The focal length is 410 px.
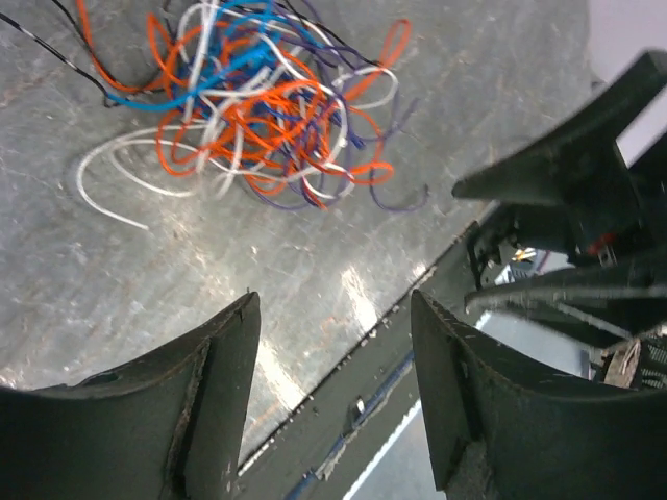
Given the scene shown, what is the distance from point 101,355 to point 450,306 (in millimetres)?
317

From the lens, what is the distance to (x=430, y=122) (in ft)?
1.139

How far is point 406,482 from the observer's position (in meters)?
0.426

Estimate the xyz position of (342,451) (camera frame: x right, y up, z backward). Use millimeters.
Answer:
(2, -169, -342)

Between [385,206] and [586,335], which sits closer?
[586,335]

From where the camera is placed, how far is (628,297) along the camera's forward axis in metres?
0.200

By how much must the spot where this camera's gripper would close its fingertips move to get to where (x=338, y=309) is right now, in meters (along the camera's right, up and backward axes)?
(0.001, -0.026, -0.164)

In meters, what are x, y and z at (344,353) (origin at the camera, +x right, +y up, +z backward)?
(0.003, -0.082, -0.327)

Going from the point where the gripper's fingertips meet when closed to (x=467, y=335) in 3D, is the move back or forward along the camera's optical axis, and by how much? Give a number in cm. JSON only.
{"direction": "back", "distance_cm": 4.6}

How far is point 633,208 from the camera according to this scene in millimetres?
215

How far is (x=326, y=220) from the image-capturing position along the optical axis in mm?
289

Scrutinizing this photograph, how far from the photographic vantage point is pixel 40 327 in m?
0.184

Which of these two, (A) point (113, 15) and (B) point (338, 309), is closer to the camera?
(A) point (113, 15)

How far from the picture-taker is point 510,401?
0.063 metres

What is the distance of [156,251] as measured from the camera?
213 mm

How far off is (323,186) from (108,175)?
133 mm

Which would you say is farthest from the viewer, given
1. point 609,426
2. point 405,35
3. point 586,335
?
point 405,35

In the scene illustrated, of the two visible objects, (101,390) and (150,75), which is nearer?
(101,390)

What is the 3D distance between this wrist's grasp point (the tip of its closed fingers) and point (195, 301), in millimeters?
117

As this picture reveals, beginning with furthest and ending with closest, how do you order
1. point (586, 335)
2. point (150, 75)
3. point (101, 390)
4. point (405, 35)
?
point (405, 35), point (586, 335), point (150, 75), point (101, 390)

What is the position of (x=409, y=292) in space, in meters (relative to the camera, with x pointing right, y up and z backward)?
(0.063, -0.037, -0.371)

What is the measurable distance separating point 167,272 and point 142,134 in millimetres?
72

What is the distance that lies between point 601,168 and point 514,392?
0.226 m

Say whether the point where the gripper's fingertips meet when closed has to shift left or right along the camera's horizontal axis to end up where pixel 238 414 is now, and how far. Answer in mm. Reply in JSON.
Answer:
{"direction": "left", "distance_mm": 27}

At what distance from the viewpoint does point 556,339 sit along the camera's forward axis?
661 mm

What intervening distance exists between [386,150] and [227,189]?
5.37 inches

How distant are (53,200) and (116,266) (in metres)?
0.041
